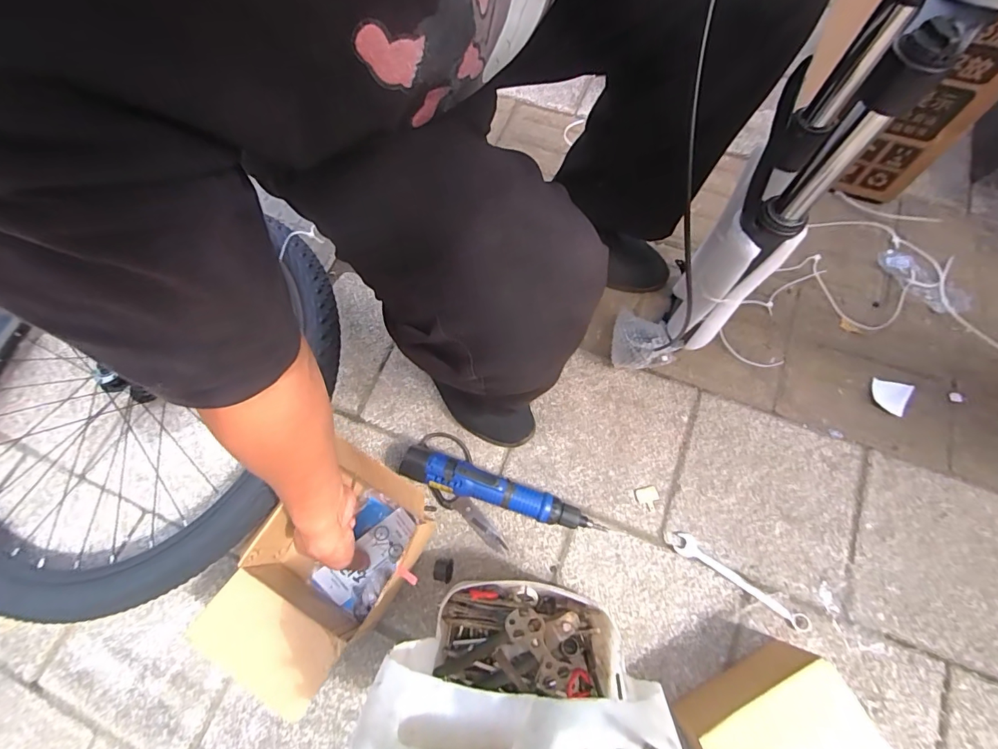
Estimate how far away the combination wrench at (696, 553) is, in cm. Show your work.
Opposite edges: (667, 532), (810, 628)
True size across the line of sight ≈ 23.8 cm
Size in pixels = √((810 - 667)² + (628 - 532)²) = 172 px
Focal length ≈ 440 px
Depth = focal length × true size / size in pixels = 440 × 23.8 / 172 = 60.9 cm
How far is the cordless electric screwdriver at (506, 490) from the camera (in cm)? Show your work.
Opposite edges: (403, 457), (592, 525)
True size across the line of sight ≈ 29.4 cm
Size in pixels = √((592 - 403)² + (525 - 457)²) = 201 px
Depth = focal length × true size / size in pixels = 440 × 29.4 / 201 = 64.4 cm
